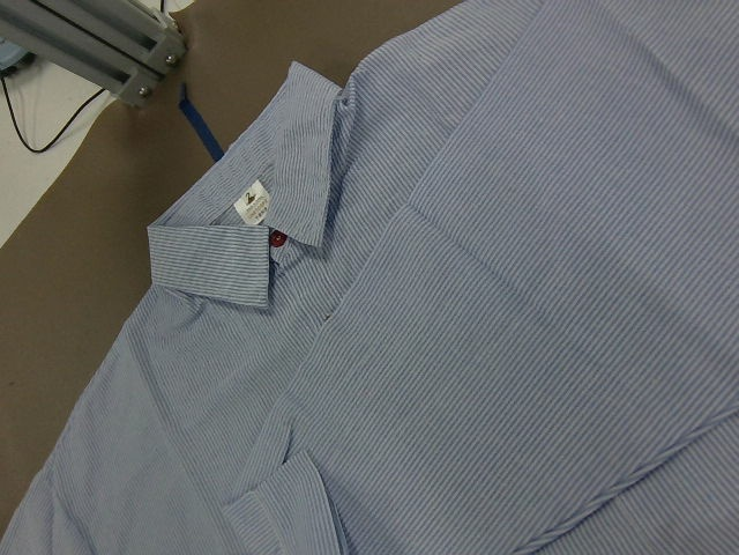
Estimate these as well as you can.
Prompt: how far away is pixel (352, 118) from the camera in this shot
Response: 327 millimetres

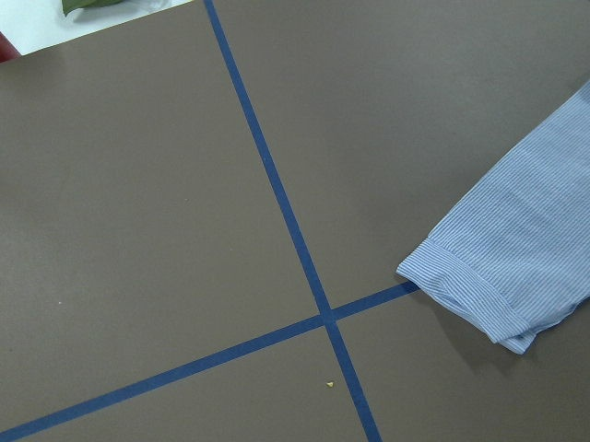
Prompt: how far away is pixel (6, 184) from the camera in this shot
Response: 433 millimetres

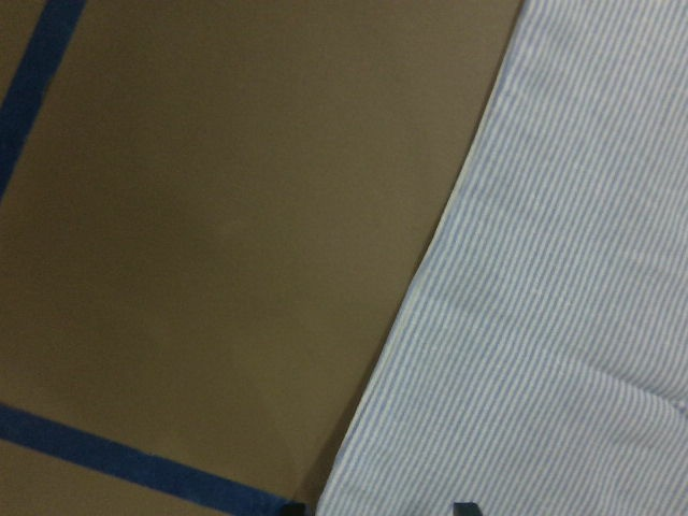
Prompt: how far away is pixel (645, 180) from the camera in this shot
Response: 166 millimetres

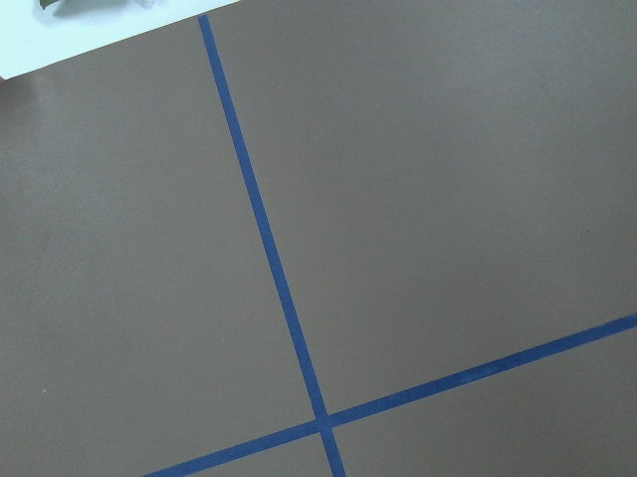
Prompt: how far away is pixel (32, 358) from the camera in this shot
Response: 400 millimetres

